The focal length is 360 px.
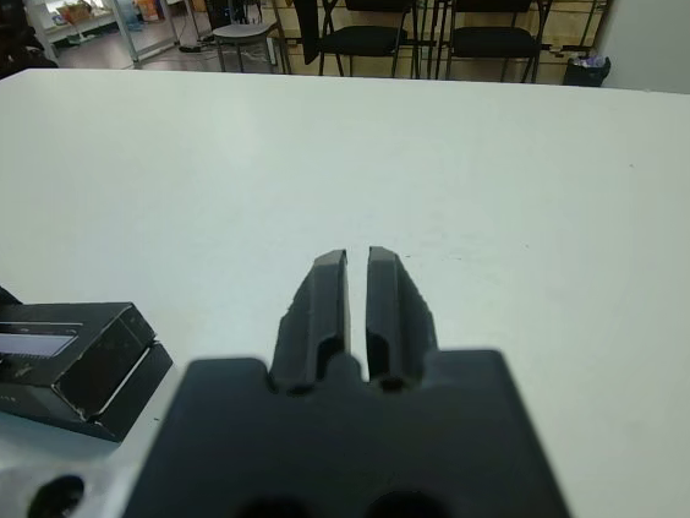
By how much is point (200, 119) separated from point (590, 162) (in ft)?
1.608

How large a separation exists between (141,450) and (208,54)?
4.080m

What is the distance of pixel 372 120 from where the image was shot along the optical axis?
1.574ft

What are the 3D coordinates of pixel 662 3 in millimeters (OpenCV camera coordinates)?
(1673, -1352, 1835)

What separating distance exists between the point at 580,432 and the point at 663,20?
269.9cm

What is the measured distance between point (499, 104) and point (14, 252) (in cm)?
55.9

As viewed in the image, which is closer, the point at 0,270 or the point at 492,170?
the point at 0,270

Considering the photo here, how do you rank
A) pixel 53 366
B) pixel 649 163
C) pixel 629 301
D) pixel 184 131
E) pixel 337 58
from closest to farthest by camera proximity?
1. pixel 53 366
2. pixel 629 301
3. pixel 649 163
4. pixel 184 131
5. pixel 337 58

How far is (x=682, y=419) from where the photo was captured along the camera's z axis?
167 mm

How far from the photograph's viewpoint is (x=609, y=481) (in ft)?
0.489

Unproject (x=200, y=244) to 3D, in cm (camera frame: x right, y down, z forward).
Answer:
(-11.8, -1.2, 30.1)

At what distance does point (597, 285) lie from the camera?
0.779 feet

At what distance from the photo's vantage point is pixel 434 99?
1.707 feet

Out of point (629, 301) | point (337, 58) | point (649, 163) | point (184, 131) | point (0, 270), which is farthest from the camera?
point (337, 58)

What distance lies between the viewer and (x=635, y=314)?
0.218 meters

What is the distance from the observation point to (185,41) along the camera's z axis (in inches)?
152.13

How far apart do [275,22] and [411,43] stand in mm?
927

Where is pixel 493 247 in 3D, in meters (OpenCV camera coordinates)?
(0.113, -0.008, 0.273)

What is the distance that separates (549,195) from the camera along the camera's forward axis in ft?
1.064

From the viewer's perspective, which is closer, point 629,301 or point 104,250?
point 629,301

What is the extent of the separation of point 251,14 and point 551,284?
3.519m

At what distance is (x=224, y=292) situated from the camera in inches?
10.06

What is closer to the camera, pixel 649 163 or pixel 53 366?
pixel 53 366
